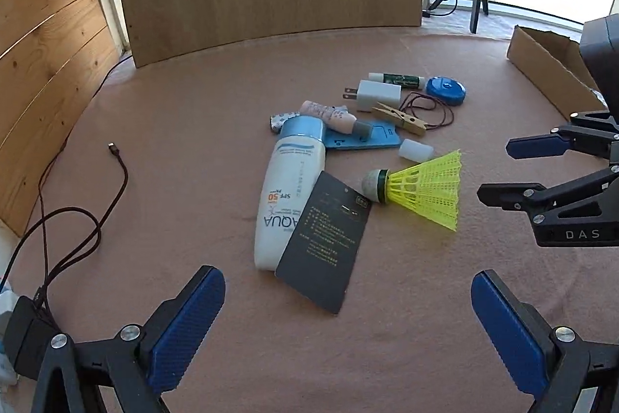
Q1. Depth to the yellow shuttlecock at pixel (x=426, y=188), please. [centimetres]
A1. 21.2cm.

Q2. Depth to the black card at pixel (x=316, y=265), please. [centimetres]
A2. 19.6cm.

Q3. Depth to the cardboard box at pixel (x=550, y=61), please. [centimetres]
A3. 34.0cm.

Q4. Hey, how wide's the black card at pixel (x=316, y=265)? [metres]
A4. 0.049m.

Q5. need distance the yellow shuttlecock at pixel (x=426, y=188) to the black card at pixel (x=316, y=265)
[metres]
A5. 0.095m.

